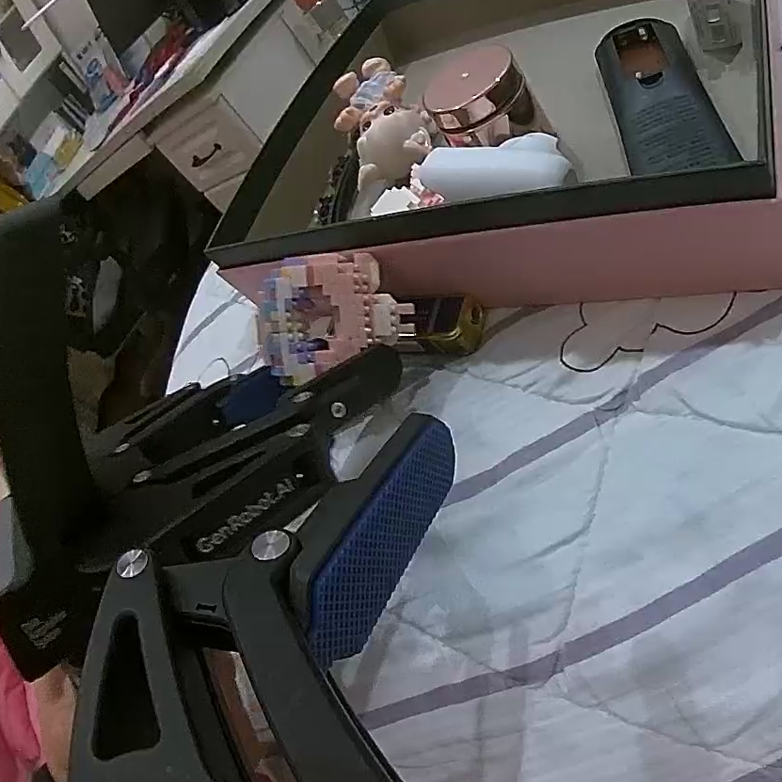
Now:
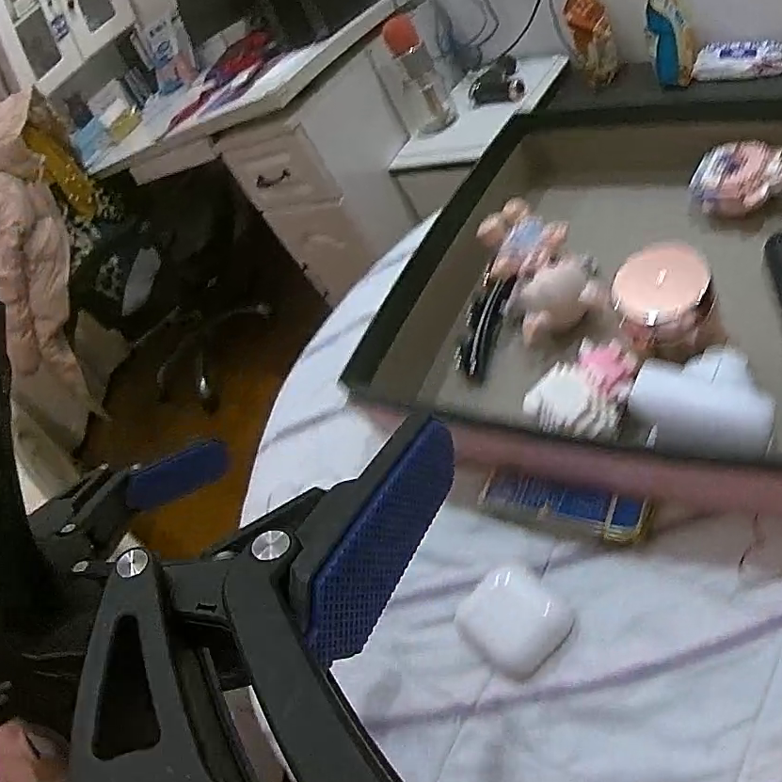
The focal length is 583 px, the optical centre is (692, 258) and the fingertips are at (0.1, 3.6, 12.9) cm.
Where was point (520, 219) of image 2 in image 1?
[367, 78]
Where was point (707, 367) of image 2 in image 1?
[510, 142]
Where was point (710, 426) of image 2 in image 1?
[498, 187]
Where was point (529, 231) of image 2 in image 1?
[373, 86]
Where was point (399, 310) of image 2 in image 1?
[265, 178]
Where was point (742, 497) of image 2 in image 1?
[555, 271]
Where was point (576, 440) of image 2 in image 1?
[382, 228]
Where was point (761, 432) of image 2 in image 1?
[555, 178]
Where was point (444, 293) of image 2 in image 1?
[311, 164]
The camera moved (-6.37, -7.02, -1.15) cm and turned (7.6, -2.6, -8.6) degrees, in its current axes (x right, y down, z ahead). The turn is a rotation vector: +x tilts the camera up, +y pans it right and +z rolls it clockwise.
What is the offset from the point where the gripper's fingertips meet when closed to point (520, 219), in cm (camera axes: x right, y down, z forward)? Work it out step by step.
Same point in image 1: (367, 78)
Lens distortion: too large to triangulate
Depth by eye ≈ 31.9 cm
Right of the camera ≈ -9.7 cm
Down from the camera ≈ -2.2 cm
Offset = (right, down, depth) - fingertips = (-9.7, -2.2, 31.9) - (0.1, 3.6, 12.9) = (-9.8, -5.8, 19.0) cm
Would closing now pinch that exact spot? no
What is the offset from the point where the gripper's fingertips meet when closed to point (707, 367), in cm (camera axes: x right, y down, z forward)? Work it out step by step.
Same point in image 1: (510, 142)
Lens distortion: small
Without the rotation = (510, 142) rotated by (-7.6, 2.6, 8.6) degrees = (555, 198)
Disparity in y = 198 - 367 = -169 px
Pixels from centre = 198 - 258 = -60 px
Depth = (focal length * move down - pixels from centre * move ahead) / disparity = (583 * (-7.02) - (-60) * (-1.15)) / (-169) = (-4092.66 - 69) / (-169) = -4161.66 / (-169) = 24.6 cm
Right of the camera = (x - centre x) * depth / focal length = (707 - 692) * 24.6 / 583 = 0.6 cm
Down from the camera = (y - centre y) * depth / focal length = (367 - 258) * 24.6 / 583 = 4.6 cm
Offset = (right, down, depth) - fingertips = (0.6, 4.6, 24.6) - (0.1, 3.6, 12.9) = (0.5, 1.0, 11.7) cm
Would closing now pinch that exact spot? no
